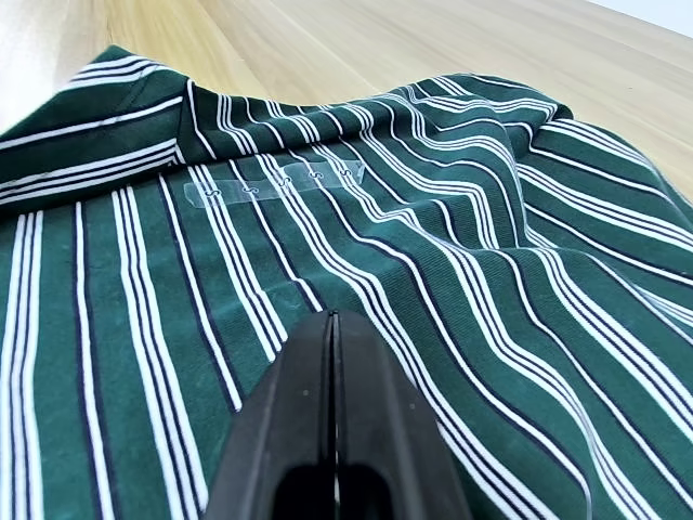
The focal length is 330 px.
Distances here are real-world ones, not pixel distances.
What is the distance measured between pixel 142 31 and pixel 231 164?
241 millimetres

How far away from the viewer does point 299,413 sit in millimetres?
63

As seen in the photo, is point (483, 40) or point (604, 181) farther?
point (483, 40)

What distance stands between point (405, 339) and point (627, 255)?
0.123 metres

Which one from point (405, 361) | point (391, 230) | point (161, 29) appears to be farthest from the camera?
point (161, 29)

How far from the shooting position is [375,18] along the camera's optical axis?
1.246ft

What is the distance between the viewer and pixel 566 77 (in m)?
0.304

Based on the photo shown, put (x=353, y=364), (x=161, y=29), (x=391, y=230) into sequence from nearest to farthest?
(x=353, y=364)
(x=391, y=230)
(x=161, y=29)

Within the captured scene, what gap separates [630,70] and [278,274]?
1.388ft

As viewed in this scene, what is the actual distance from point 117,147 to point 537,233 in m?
0.215

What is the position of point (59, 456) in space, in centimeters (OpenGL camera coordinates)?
(-8.3, -5.1, -9.4)

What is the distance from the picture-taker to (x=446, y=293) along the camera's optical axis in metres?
0.119

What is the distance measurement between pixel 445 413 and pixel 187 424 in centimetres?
7.9

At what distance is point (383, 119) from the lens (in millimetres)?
209

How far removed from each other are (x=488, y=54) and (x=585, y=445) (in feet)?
1.213

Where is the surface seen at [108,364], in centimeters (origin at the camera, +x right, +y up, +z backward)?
(-8.0, -2.9, -11.1)

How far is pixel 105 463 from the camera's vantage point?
0.307 ft

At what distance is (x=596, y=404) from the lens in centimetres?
10.5

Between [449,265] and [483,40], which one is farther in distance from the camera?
[483,40]

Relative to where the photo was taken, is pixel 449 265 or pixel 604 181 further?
pixel 604 181

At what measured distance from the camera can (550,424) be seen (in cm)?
9.6

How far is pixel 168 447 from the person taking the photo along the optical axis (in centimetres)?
9.7

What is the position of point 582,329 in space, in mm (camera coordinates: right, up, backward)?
(86, -18, -119)
